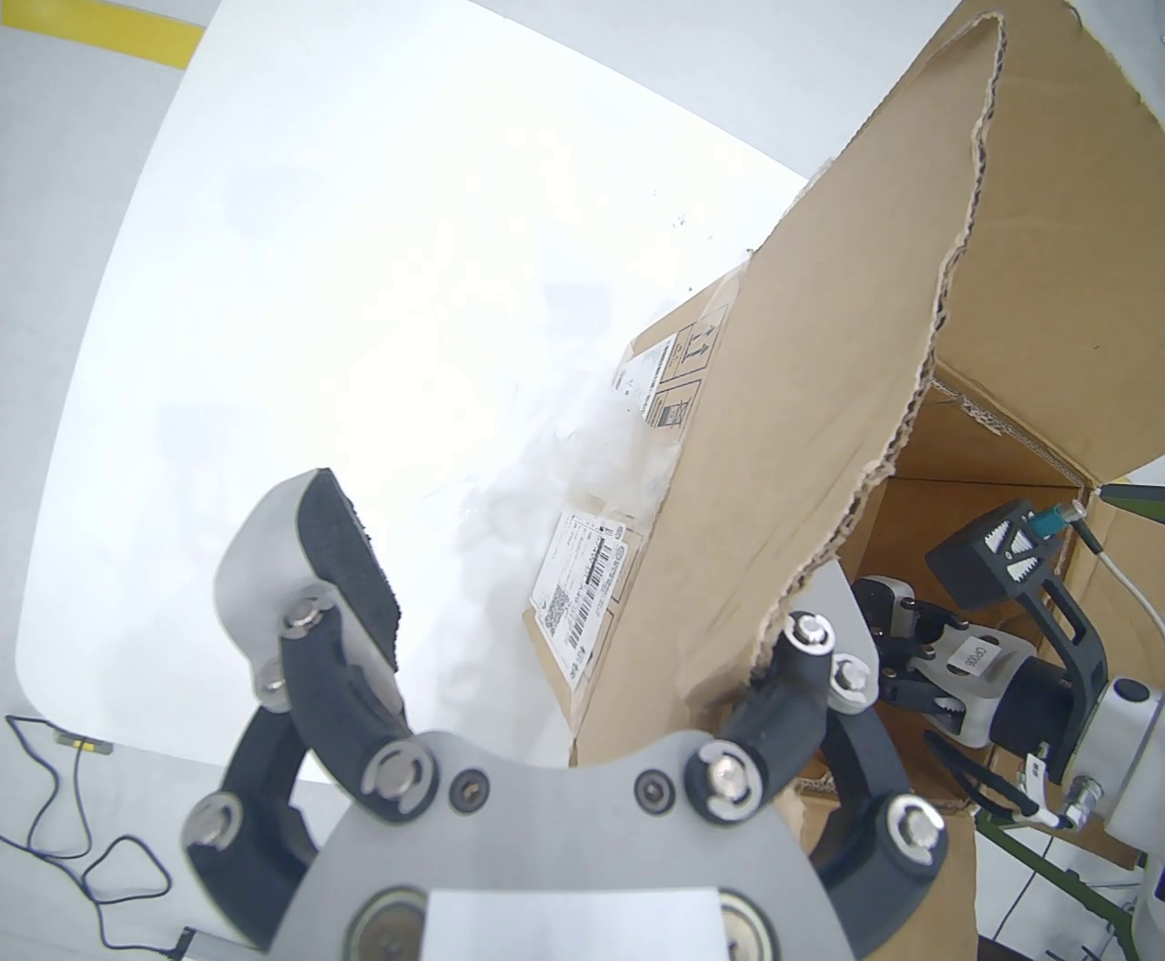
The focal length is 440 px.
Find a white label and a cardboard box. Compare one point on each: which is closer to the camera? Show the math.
White label: at (588, 551), depth ~ 24.8 cm
Cardboard box: at (887, 351), depth ~ 8.2 cm
Comparison: 8.2 < 24.8
Answer: cardboard box
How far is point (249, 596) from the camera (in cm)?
8.3
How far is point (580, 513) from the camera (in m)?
0.29
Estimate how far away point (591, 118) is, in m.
0.33
